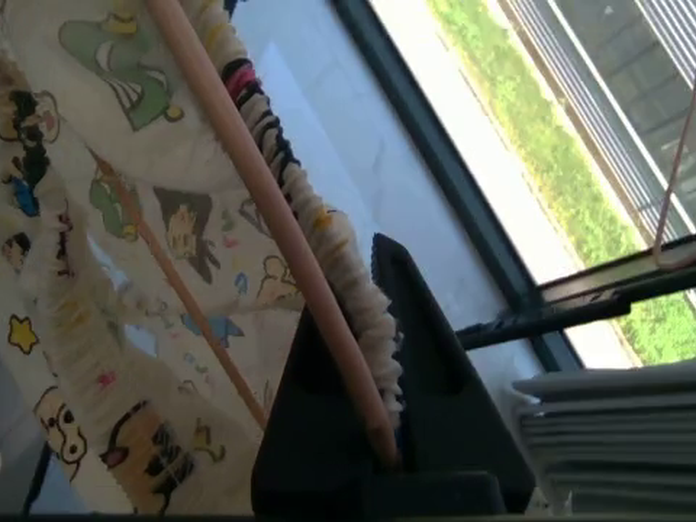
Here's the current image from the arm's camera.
> Tell me the distance from the viewpoint to the point at (551, 416). Answer in feet.
4.0 feet or so.
> From this vantage point, how far off is the point at (254, 34)? Answer in feet.
The point at (254, 34) sits about 4.0 feet away.
> How far is the point at (10, 445) from me, looking through this camera? Answer in feet.
Roughly 2.0 feet.
> At what distance from the camera does the point at (476, 315) appear? Answer in feet.
Roughly 4.2 feet from the viewpoint.
> what is distance of the point at (435, 208) to the camera
Answer in feet.
Its depth is about 4.4 feet.
